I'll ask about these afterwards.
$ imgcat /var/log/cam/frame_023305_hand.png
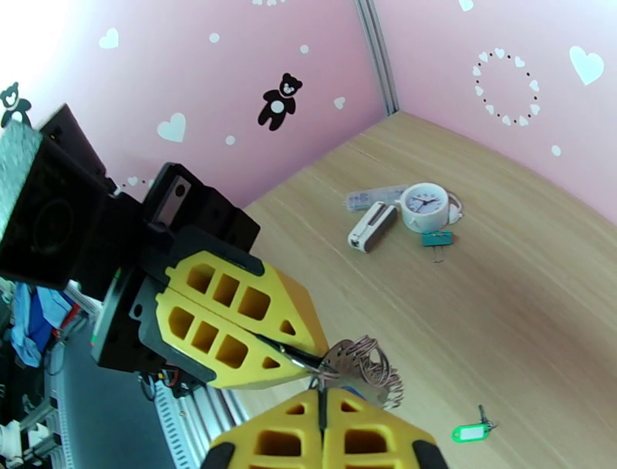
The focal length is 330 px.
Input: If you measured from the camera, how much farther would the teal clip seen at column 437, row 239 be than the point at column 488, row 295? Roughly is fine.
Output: 8 cm
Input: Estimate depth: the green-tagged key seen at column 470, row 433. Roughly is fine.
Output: 31 cm
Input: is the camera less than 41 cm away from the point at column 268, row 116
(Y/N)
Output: N
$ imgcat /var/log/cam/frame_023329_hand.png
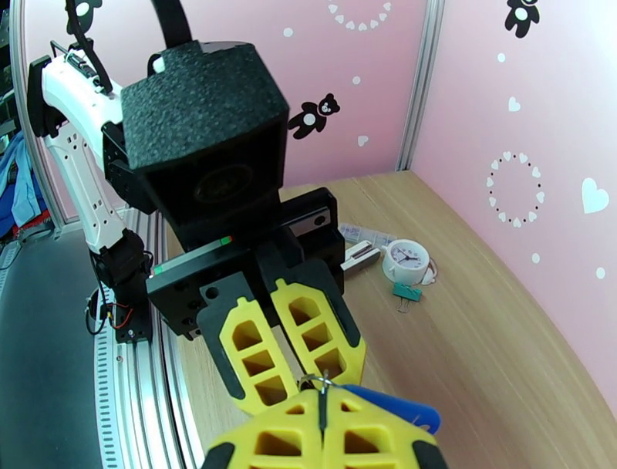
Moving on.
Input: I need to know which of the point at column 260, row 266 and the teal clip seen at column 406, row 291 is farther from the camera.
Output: the teal clip seen at column 406, row 291
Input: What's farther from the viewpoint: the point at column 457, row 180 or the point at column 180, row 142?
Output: the point at column 457, row 180
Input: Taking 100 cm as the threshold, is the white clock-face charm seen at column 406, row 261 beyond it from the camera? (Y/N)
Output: N
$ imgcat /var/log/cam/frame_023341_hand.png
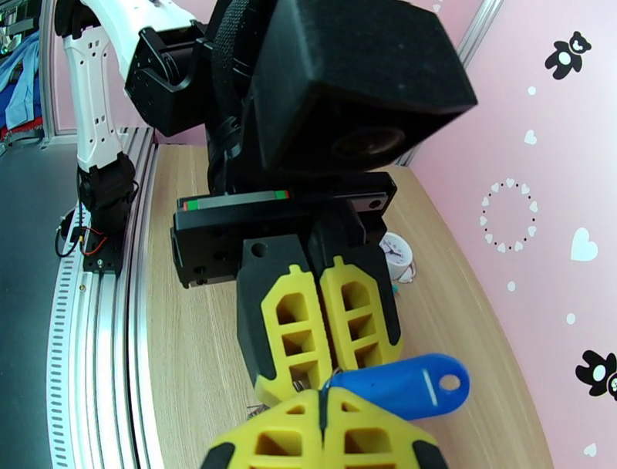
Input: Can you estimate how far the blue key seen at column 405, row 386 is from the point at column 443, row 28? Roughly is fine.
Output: 10 cm
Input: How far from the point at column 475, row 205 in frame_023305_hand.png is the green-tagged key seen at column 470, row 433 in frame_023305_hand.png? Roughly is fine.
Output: 40 cm
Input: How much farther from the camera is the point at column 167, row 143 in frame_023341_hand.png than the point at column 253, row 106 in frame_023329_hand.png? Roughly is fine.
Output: 62 cm
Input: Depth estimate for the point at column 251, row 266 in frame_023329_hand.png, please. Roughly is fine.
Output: 14 cm
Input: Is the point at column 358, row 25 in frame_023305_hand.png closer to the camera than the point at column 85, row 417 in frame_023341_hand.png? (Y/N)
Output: N
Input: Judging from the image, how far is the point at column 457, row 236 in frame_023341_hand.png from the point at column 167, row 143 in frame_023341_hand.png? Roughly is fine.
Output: 76 cm
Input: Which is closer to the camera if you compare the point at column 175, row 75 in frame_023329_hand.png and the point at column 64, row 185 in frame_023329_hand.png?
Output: the point at column 175, row 75 in frame_023329_hand.png
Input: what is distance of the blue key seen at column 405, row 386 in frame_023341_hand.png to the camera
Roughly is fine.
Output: 9 cm
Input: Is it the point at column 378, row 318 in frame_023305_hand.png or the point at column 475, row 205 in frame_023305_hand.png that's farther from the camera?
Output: the point at column 475, row 205 in frame_023305_hand.png
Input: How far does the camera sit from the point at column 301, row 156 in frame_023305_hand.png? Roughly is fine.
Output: 85 cm
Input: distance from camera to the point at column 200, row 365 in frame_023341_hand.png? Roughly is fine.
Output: 39 cm
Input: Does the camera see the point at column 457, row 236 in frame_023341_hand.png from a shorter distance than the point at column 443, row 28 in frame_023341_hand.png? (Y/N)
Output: N
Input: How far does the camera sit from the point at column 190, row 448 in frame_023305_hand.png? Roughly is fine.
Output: 40 cm
